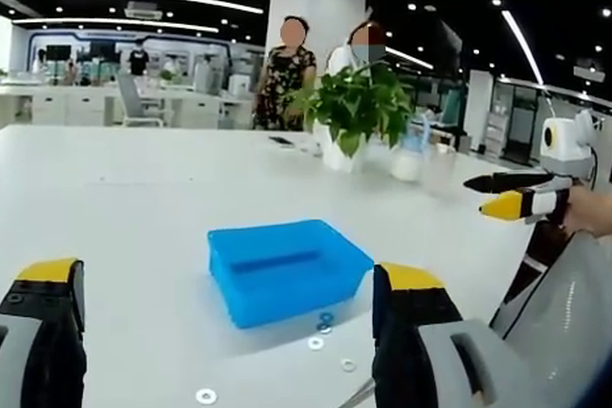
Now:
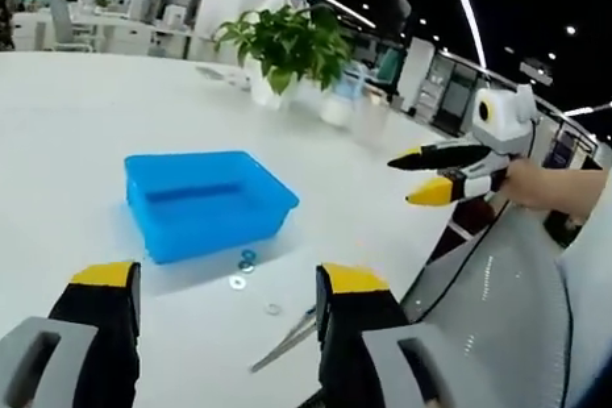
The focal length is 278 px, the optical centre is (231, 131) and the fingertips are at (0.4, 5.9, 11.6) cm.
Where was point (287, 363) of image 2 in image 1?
out of view
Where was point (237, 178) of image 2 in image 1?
[315, 246]
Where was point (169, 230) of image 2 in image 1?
[252, 298]
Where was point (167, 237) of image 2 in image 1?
[250, 304]
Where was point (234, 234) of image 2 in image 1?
[312, 298]
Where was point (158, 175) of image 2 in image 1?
[240, 247]
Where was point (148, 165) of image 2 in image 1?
[230, 238]
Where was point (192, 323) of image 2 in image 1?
[271, 380]
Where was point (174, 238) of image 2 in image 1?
[256, 305]
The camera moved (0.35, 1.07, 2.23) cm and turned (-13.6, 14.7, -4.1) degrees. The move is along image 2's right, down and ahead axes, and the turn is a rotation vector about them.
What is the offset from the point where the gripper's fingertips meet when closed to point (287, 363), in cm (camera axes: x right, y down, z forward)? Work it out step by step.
In image 1: out of view, so can't triangulate
Depth by eye: about 16.2 cm
Right of the camera: about 4.5 cm
Down from the camera: about 18.7 cm
Offset = (right, down, depth) - fingertips = (4.5, 18.7, 16.2) - (0.4, 5.9, 11.6) = (4.1, 12.8, 4.6) cm
If I closed now, would that point be between the fingertips? no
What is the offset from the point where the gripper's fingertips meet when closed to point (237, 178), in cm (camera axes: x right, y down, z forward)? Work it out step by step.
In image 1: (315, 246)
Lens distortion: too large to triangulate
Depth by eye: about 38.4 cm
Right of the camera = (x - centre x) * depth / focal length = (237 - 231) * 38.4 / 278 = 0.8 cm
Down from the camera = (y - centre y) * depth / focal length = (178 - 131) * 38.4 / 278 = 6.5 cm
Offset = (right, down, depth) - fingertips = (0.8, 6.5, 38.4) - (0.4, 5.9, 11.6) = (0.4, 0.6, 26.8) cm
If I closed now, would that point be between the fingertips? no
